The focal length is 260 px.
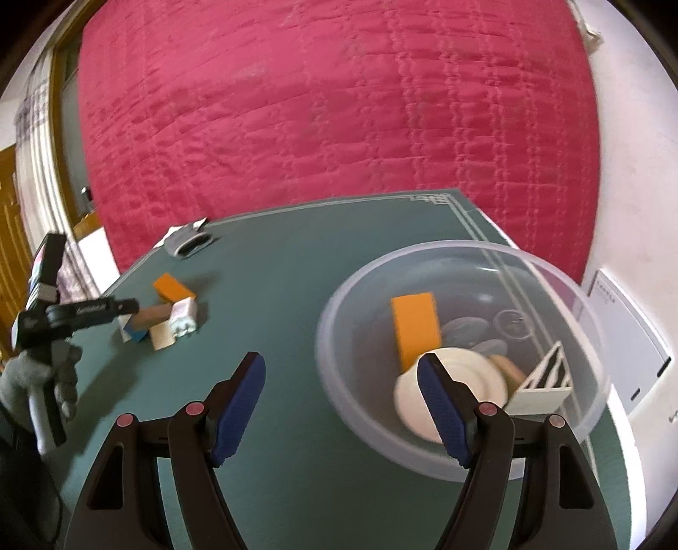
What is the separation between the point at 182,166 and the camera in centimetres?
56.1

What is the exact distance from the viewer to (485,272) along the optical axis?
240mm

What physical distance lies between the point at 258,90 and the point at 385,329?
0.581 metres

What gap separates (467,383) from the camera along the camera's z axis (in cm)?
13.6

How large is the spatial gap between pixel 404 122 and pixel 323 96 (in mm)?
183

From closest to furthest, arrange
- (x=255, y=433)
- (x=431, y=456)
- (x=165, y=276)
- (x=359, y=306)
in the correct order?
(x=431, y=456)
(x=255, y=433)
(x=359, y=306)
(x=165, y=276)

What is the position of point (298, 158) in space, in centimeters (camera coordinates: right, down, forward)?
(-9.3, -29.2, 54.1)

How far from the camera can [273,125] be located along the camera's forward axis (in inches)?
19.70

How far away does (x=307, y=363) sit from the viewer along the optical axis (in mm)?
201

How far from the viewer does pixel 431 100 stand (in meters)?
0.428

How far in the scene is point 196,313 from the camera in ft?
0.893

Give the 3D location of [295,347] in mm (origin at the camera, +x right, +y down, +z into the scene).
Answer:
(-38, 53, 218)

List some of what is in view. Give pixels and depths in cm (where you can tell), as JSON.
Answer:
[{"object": "white striped wedge", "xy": [546, 380], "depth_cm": 11.0}, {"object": "clear plastic bowl", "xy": [339, 359]}, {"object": "white plate", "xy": [483, 375], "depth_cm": 13.6}, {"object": "orange block", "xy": [415, 326], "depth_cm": 17.6}]

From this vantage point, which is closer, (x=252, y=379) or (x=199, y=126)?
(x=252, y=379)

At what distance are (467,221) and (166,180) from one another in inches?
29.78

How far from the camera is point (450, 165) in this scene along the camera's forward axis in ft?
1.650

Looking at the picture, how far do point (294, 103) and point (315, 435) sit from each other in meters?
0.599

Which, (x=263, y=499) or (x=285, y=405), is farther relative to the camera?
(x=285, y=405)
